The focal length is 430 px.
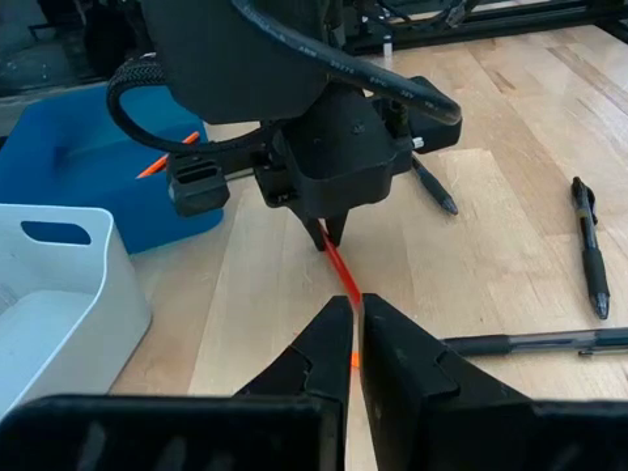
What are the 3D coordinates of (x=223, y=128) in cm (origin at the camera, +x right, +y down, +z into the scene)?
(-11.1, -13.0, 51.8)

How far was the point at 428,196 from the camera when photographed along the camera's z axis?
357mm

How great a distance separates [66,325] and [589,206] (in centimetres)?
38.9

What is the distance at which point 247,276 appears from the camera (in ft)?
1.032

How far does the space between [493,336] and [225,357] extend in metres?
0.160

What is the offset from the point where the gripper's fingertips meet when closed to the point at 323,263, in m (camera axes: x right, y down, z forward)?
(-0.004, 0.001, 0.205)

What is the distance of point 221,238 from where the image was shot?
35.3 cm

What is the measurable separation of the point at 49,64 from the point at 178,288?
365.0 cm

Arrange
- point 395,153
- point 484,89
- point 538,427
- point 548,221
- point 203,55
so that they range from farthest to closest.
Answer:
point 484,89 > point 548,221 > point 395,153 > point 203,55 > point 538,427

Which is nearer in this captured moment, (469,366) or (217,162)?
(469,366)

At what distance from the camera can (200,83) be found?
0.147 m

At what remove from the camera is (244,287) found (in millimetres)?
307

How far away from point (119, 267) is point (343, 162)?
0.152 m

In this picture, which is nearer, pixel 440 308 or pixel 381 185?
pixel 381 185

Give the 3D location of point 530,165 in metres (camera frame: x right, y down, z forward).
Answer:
(0.190, -0.062, 0.370)

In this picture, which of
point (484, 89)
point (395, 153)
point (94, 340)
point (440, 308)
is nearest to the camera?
point (395, 153)

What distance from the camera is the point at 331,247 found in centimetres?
31.6

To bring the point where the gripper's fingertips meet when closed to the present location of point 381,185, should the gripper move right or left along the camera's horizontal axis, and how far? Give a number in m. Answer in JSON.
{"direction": "right", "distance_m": 0.023}

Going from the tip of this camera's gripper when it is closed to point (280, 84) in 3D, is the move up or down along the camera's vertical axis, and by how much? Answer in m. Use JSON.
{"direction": "up", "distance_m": 0.073}

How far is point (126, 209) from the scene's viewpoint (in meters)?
0.327

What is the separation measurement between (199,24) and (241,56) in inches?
0.62

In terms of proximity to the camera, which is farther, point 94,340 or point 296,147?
point 94,340

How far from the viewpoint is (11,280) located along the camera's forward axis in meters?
0.317

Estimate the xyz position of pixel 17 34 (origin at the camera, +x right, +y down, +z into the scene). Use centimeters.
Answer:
(-212.1, -143.7, 302.4)

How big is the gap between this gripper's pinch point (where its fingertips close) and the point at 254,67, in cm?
9.0

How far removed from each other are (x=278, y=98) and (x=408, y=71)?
18.64 inches

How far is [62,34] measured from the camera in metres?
3.067
